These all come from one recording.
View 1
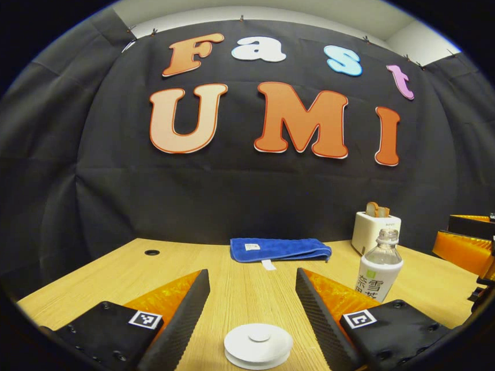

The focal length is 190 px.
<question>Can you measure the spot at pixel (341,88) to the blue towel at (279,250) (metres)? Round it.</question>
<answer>about 0.74m</answer>
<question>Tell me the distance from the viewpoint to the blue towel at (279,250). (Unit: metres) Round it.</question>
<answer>about 0.55m</answer>
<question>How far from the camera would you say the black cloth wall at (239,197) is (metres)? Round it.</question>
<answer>about 0.63m</answer>
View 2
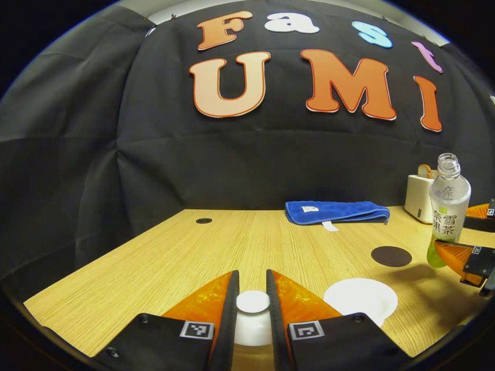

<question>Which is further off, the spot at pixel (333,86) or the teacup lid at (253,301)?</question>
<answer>the spot at pixel (333,86)</answer>
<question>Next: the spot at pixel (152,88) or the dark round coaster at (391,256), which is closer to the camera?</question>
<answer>the dark round coaster at (391,256)</answer>
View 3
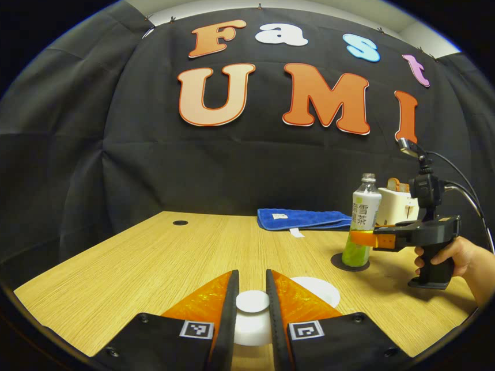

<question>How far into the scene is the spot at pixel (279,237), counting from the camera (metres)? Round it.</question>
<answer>about 0.52m</answer>
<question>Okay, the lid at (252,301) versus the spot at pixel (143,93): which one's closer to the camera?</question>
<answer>the lid at (252,301)</answer>
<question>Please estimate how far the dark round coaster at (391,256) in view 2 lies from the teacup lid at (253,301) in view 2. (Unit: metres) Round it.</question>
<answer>about 0.35m</answer>
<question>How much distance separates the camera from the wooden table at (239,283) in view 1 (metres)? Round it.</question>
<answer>about 0.39m</answer>
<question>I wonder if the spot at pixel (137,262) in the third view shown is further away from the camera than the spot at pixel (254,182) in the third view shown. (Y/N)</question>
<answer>N</answer>
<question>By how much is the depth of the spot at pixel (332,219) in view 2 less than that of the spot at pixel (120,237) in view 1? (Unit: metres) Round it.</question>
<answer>0.09m</answer>
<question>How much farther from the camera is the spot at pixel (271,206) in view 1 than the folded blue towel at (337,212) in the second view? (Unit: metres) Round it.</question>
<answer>0.10m</answer>
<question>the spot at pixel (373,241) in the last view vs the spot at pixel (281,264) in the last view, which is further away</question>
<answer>the spot at pixel (281,264) in the last view</answer>
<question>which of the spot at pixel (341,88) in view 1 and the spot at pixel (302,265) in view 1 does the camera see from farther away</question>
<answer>the spot at pixel (341,88) in view 1</answer>
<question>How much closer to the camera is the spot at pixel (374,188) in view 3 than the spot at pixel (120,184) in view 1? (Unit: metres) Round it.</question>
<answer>0.29m</answer>
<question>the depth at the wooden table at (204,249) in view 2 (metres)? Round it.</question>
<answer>about 0.38m</answer>
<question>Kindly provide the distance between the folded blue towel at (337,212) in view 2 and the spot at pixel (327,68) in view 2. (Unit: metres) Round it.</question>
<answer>about 0.56m</answer>
